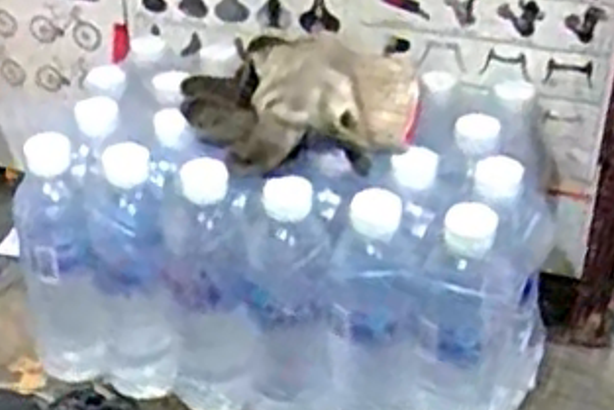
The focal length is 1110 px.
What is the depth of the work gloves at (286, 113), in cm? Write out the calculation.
Edges: (181, 103), (419, 106)
Real span ≈ 16.9 cm
Apparent span = √((419 − 181)² + (106 − 103)²) = 238 px
Depth = focal length × real span / apparent span = 1110 × 16.9 / 238 = 78.8 cm
